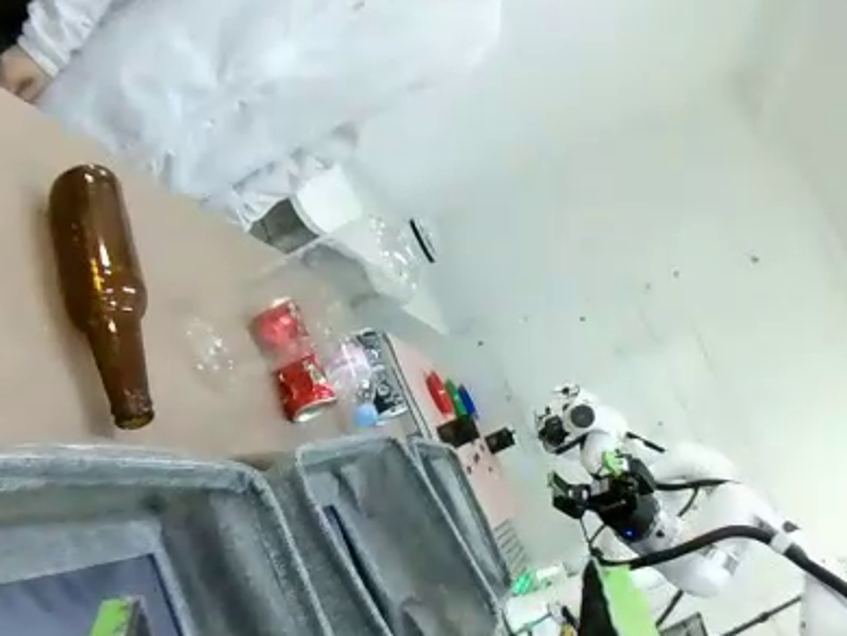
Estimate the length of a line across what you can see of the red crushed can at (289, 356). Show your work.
Real span: about 11.4 cm
Edges: (269, 309), (314, 412)
Span in the image = sqrt((314 - 269)^2 + (412 - 309)^2) = 112 px
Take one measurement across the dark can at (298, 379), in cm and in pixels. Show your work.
Real span: about 5.7 cm
Edges: (289, 362), (315, 412)
Span in the image = sqrt((315 - 289)^2 + (412 - 362)^2) = 56 px
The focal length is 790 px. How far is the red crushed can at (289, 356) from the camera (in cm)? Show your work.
Depth = focal length * real span / span in the image = 790 * 11.4 / 112 = 80.4 cm
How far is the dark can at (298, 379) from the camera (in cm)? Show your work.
Depth = focal length * real span / span in the image = 790 * 5.7 / 56 = 80.4 cm
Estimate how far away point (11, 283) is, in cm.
44.5
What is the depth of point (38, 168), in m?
0.52
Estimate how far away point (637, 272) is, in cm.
308.7
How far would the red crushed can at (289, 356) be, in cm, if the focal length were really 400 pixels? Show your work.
Depth = focal length * real span / span in the image = 400 * 11.4 / 112 = 40.7 cm
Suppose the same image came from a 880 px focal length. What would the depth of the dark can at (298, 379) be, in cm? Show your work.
Depth = focal length * real span / span in the image = 880 * 5.7 / 56 = 89.6 cm
